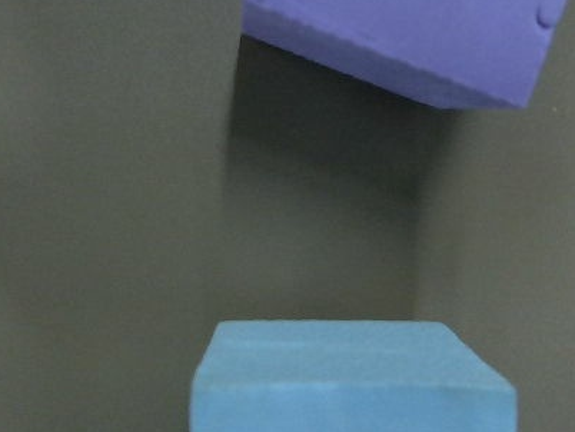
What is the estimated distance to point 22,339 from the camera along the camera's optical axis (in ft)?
0.629

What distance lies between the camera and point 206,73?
0.184 meters

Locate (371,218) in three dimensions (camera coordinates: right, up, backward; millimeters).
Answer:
(25, -1, -195)

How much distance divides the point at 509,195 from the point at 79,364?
136 mm

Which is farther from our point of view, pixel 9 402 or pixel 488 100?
pixel 9 402

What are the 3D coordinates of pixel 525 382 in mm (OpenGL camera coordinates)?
(73, -51, -207)

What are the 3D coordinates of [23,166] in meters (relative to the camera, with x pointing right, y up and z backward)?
(-0.074, 0.014, -0.184)

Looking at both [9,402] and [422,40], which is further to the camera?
[9,402]

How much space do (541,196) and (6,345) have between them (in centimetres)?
16.3

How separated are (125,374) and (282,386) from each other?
3.37 inches

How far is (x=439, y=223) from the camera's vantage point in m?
0.197

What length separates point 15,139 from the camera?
18.3 centimetres

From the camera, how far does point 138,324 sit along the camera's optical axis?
19.4cm

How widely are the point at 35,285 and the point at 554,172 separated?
0.156m

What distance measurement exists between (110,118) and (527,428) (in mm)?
157

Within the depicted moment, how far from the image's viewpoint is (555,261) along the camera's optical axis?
202 millimetres

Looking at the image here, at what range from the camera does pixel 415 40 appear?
0.423ft

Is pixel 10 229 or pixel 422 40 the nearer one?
pixel 422 40

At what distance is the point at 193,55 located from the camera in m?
0.183

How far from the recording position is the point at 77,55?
180mm
